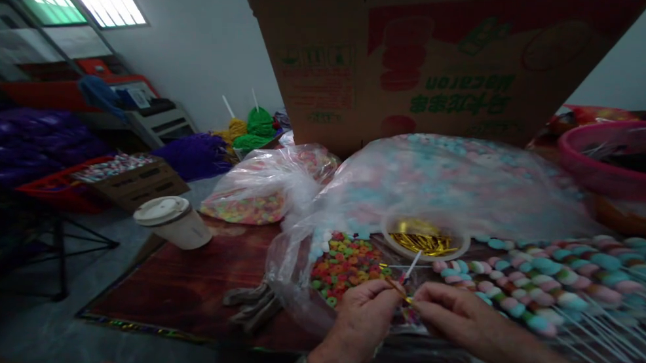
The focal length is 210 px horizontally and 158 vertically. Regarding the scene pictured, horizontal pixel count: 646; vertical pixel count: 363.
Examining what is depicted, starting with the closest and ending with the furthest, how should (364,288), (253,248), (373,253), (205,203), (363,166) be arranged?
(364,288)
(373,253)
(253,248)
(363,166)
(205,203)

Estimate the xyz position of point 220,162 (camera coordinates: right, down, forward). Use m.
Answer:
(-0.957, -0.228, 2.084)

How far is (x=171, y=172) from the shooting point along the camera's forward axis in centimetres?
165.0

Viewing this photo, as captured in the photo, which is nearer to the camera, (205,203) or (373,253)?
(373,253)

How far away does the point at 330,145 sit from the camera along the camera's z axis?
731 millimetres

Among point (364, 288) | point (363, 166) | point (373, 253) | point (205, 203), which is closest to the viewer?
point (364, 288)

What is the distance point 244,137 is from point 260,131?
0.169 metres

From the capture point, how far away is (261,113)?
189.6 cm

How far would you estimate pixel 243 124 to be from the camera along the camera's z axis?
202.5 cm

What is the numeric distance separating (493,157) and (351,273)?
1.531ft

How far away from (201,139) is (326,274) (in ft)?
6.934

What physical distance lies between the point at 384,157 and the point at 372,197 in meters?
0.138

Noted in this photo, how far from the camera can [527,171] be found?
1.468ft

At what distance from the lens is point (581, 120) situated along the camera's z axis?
0.720m

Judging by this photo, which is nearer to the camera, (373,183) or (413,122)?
(373,183)

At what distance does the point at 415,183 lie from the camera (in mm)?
492

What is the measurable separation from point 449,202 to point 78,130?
2530mm

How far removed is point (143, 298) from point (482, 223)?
670 millimetres

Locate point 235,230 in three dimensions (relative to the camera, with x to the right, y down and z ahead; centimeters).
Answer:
(-21.1, 16.0, 52.0)

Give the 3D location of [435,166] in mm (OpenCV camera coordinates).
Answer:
(272, -47, 492)

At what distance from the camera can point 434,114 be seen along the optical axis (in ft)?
1.837

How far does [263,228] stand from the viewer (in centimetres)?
52.0

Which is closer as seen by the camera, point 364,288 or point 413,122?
point 364,288
